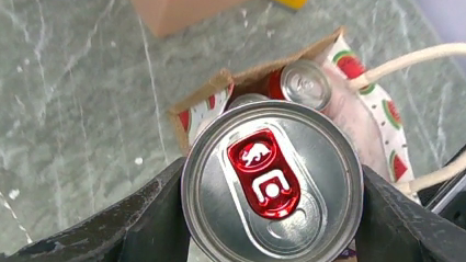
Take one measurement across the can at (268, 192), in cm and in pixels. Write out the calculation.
Physical span ≈ 5.1 cm
Edge pixels: (181, 192), (362, 192)
Span in the image = 362 - 181 = 181 px
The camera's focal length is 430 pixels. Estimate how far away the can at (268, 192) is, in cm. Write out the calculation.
Depth = focal length * physical span / span in the image = 430 * 5.1 / 181 = 12.1 cm
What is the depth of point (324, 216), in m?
0.122
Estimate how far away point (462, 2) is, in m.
0.664
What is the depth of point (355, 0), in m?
0.626
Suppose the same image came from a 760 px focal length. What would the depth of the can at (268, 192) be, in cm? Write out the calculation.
Depth = focal length * physical span / span in the image = 760 * 5.1 / 181 = 21.4 cm
